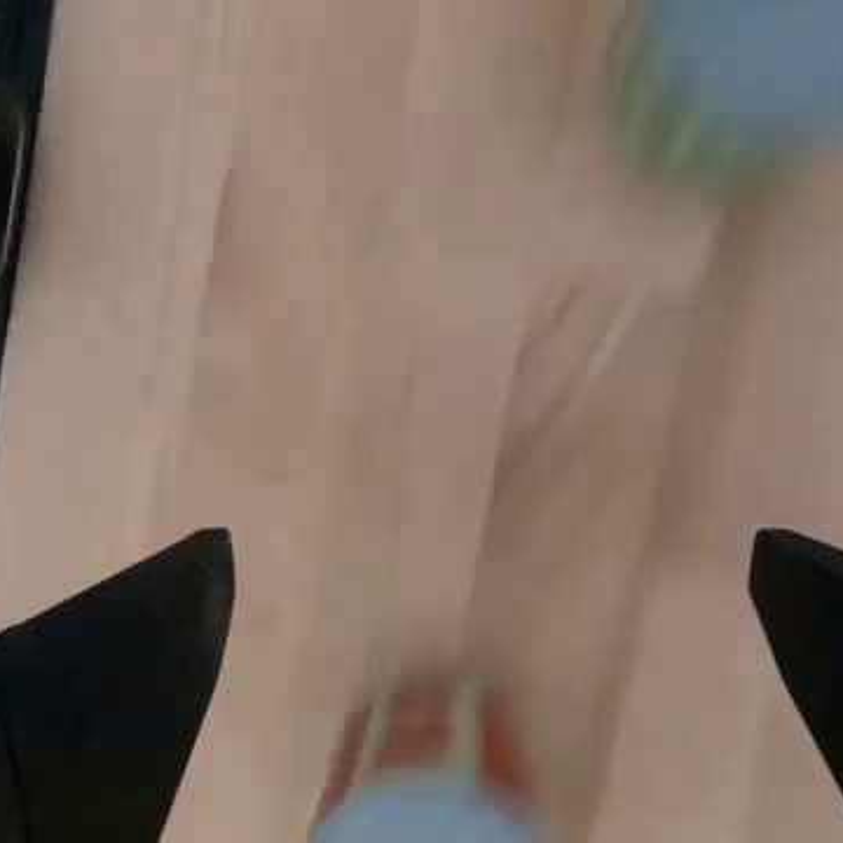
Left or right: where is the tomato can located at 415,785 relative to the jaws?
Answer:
left
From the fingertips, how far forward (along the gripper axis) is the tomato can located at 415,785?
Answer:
3.7 cm
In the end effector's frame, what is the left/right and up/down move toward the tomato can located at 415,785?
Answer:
1.4 cm to the left, 8.2 cm down
